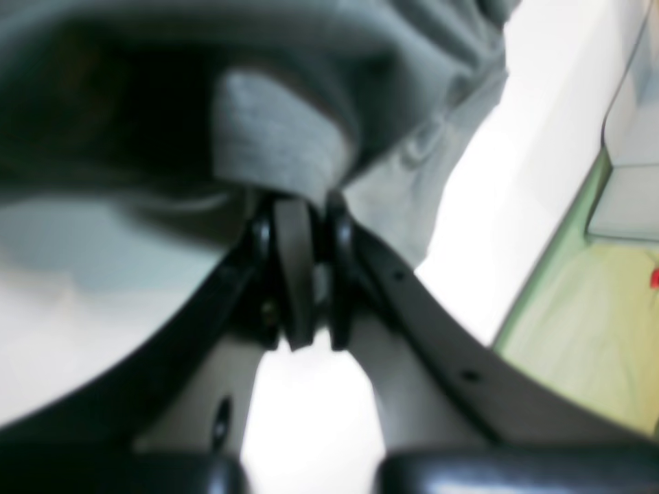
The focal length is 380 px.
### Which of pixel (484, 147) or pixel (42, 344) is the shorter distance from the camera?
Pixel (42, 344).

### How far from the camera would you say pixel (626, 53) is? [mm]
464 millimetres.

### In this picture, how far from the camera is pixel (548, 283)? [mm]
393 millimetres.

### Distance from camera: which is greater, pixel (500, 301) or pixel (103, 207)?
Pixel (500, 301).

